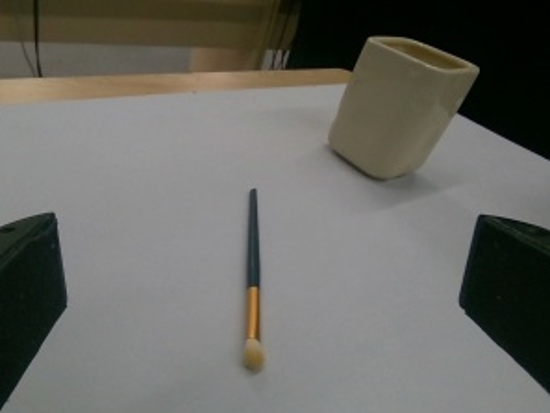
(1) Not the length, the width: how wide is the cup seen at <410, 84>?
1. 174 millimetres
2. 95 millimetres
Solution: 2. 95 millimetres
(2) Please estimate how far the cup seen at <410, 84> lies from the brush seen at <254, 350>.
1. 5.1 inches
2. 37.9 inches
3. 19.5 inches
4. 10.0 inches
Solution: 4. 10.0 inches
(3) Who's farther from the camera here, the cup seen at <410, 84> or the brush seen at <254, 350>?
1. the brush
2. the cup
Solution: 2. the cup
